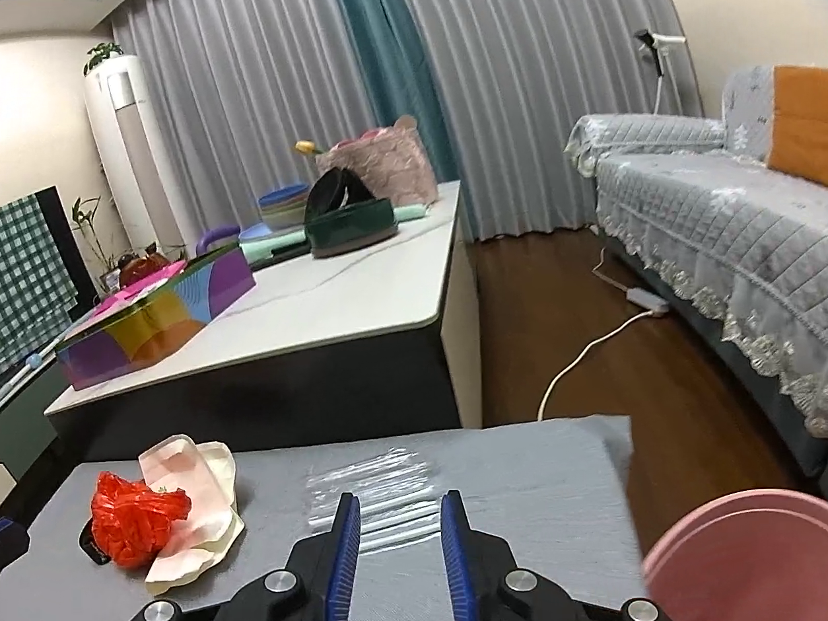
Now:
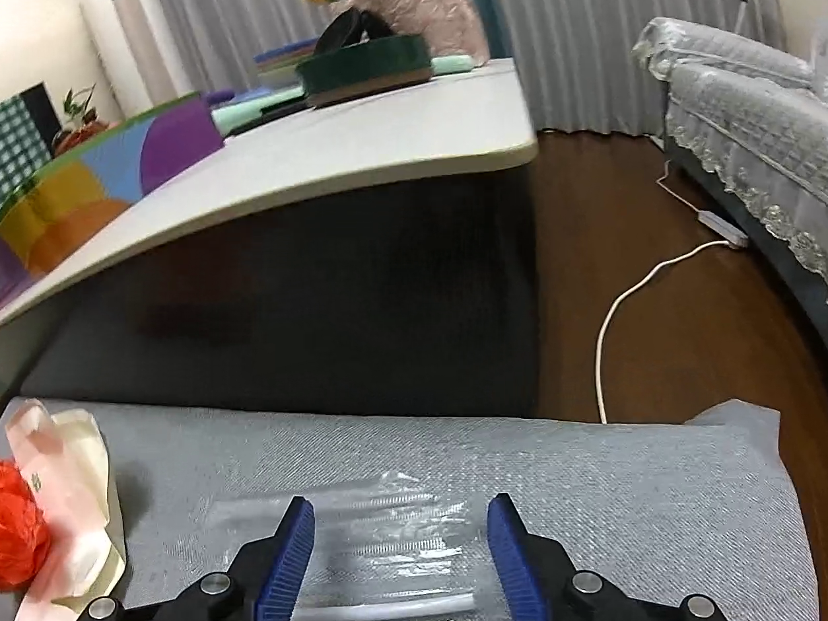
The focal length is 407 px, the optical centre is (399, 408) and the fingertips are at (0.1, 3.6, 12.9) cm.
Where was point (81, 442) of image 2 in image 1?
[208, 462]
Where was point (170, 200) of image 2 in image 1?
[241, 329]
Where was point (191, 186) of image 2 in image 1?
[252, 320]
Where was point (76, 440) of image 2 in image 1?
[205, 461]
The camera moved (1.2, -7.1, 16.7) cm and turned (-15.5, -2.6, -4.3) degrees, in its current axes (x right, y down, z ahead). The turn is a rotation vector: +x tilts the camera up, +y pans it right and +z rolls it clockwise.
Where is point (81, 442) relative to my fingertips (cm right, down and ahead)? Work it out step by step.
Same point in image 1: (208, 462)
Lens distortion: too large to triangulate
Depth ≈ 15.0 cm
Right of the camera ≈ -15.2 cm
Down from the camera ≈ 1.6 cm
From the fingertips = (right, down, depth) - fingertips = (-15.2, 1.6, 15.0) - (0.1, 3.6, 12.9) = (-15.3, -2.0, 2.1) cm
Between the fingers? no
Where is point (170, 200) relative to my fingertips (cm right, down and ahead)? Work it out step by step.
Same point in image 1: (241, 329)
Lens distortion: too large to triangulate
Depth ≈ 17.0 cm
Right of the camera ≈ -12.1 cm
Down from the camera ≈ -11.0 cm
From the fingertips = (right, down, depth) - fingertips = (-12.1, -11.0, 17.0) - (0.1, 3.6, 12.9) = (-12.2, -14.6, 4.1) cm
Between the fingers? no
